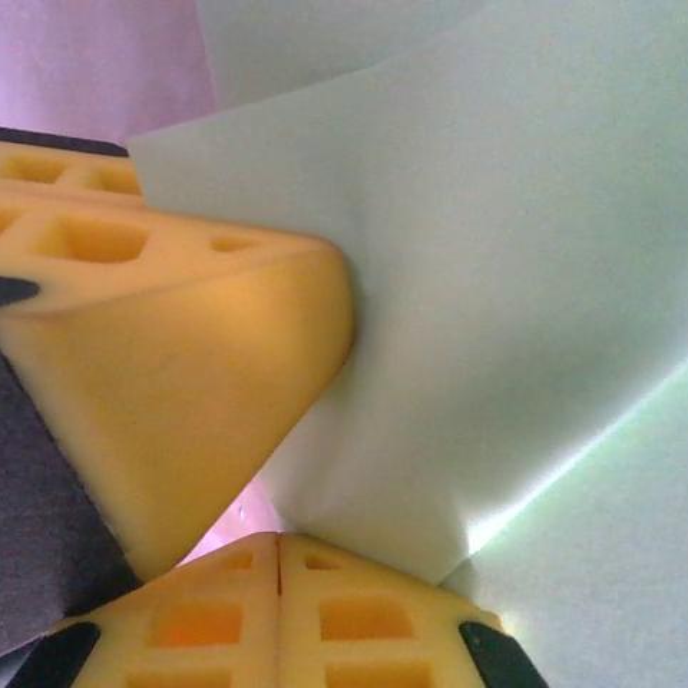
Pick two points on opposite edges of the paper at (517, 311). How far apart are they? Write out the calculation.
Physical size ≈ 4.3 cm
Edge pixels: (418, 50), (573, 457)
Size in the image = √((573 − 418)² + (457 − 50)²) = 436 px
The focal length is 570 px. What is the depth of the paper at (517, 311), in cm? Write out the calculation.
Depth = focal length × physical size ÷ size in the image = 570 × 4.3 ÷ 436 = 5.6 cm
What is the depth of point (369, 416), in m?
0.073
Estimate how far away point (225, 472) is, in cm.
6.2
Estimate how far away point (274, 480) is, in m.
0.095
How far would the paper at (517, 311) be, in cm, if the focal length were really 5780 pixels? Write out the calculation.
Depth = focal length × physical size ÷ size in the image = 5780 × 4.3 ÷ 436 = 57.0 cm
